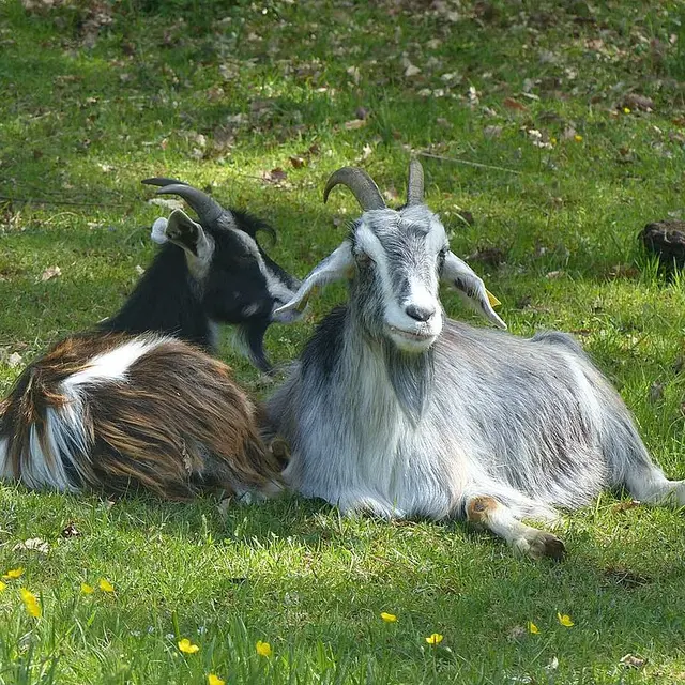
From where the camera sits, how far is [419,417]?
438 inches

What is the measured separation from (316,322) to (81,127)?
24.5ft

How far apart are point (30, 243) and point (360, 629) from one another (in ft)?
32.8

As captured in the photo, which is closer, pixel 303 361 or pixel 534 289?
pixel 303 361

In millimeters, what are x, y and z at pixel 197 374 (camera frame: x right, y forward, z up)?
(-649, 11555, -141)

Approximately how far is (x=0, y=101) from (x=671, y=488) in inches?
527

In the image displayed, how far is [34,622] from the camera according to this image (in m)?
7.91

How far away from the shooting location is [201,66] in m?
25.0

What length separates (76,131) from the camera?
22.7m

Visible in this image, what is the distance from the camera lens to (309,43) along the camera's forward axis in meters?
25.7

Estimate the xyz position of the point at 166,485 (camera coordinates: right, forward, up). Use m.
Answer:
(-0.75, 11.00, -0.61)

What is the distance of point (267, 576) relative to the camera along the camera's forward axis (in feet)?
31.1

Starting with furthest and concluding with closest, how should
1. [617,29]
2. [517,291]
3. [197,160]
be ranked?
[617,29] → [197,160] → [517,291]

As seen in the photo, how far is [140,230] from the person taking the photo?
1861 centimetres

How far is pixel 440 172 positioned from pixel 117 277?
4355 mm

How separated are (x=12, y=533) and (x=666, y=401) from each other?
168 inches

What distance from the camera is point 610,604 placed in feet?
30.2

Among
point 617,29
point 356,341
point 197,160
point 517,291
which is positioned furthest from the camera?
point 617,29

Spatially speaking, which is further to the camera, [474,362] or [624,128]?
[624,128]

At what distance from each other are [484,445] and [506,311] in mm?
3899

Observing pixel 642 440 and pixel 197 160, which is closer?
pixel 642 440

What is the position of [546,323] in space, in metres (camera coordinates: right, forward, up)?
(1.21, 15.36, 0.11)

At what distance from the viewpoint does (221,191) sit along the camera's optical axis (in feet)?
66.3
